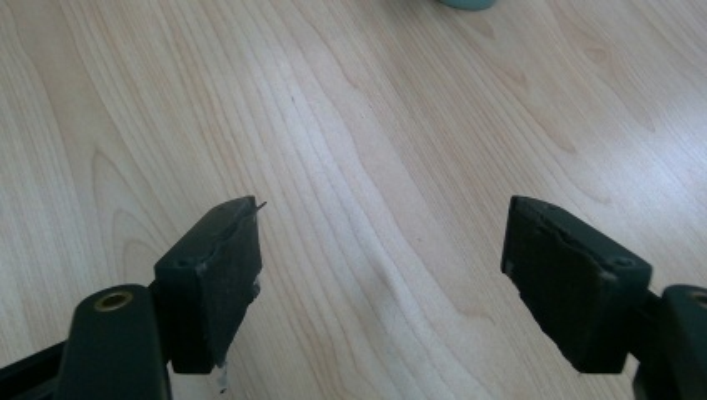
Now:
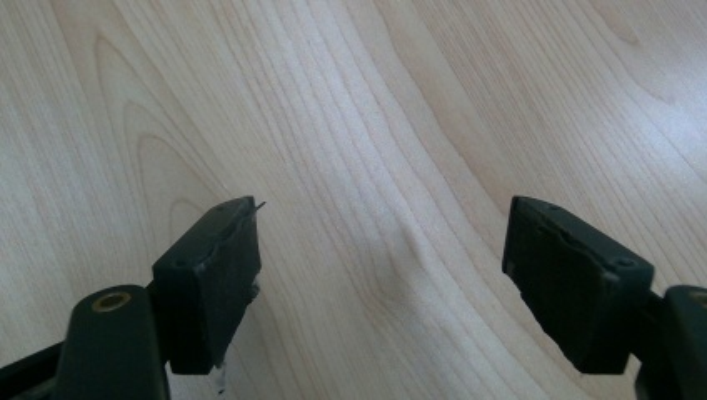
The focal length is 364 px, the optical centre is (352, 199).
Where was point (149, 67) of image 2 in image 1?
[139, 178]
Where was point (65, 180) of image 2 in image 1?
[54, 283]
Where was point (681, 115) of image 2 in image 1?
[616, 215]
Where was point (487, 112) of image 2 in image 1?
[442, 215]
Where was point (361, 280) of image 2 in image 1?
[323, 377]
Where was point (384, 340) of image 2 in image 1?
out of view
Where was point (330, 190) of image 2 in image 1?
[298, 291]
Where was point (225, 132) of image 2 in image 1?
hidden
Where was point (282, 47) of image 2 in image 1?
[259, 159]
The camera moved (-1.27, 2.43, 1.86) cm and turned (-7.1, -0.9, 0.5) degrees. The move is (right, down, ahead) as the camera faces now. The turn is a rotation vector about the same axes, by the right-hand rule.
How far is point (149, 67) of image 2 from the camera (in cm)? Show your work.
In image 1: (139, 178)
Lens distortion: small
Corrected for the turn = (139, 178) rotated by (7.1, 0.9, -0.5) degrees = (143, 134)
Shift in y = 134 - 67 = 67 px
Pixels from centre = 134 - 199 = -65 px
Depth = (focal length * move down - pixels from centre * move ahead) / shift = (364 * 2.43 - (-65) * 1.86) / 67 = (884.52 - (-120.9)) / 67 = 1005.42 / 67 = 15.0 cm
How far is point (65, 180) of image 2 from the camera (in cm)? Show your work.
In image 1: (54, 283)
Lens distortion: small
Corrected for the turn = (54, 283) rotated by (7.1, 0.9, -0.5) degrees = (70, 238)
Shift in y = 238 - 180 = 58 px
Pixels from centre = 238 - 199 = 39 px
Depth = (focal length * move down - pixels from centre * move ahead) / shift = (364 * 2.43 - 39 * 1.86) / 58 = (884.52 - 72.54) / 58 = 811.98 / 58 = 14.0 cm
